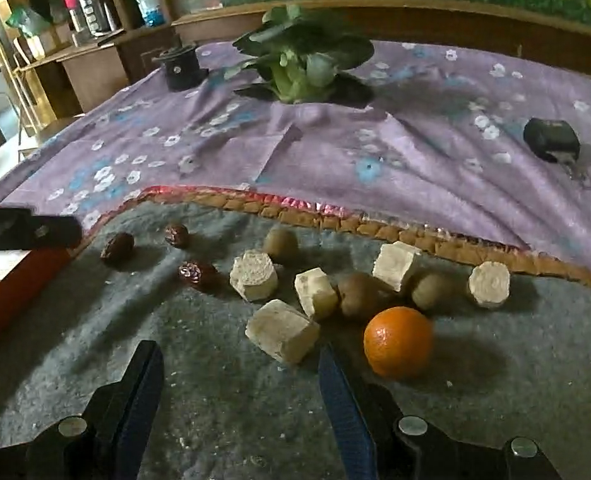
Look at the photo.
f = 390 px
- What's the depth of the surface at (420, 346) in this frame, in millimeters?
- About 165 mm.
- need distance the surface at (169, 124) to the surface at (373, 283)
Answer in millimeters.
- About 362 mm.
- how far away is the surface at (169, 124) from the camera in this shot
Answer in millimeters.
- About 455 mm.
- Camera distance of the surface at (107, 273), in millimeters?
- About 259 mm.
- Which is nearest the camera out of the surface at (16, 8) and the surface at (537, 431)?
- The surface at (537, 431).
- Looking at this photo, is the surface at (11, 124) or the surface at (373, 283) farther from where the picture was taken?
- The surface at (11, 124).
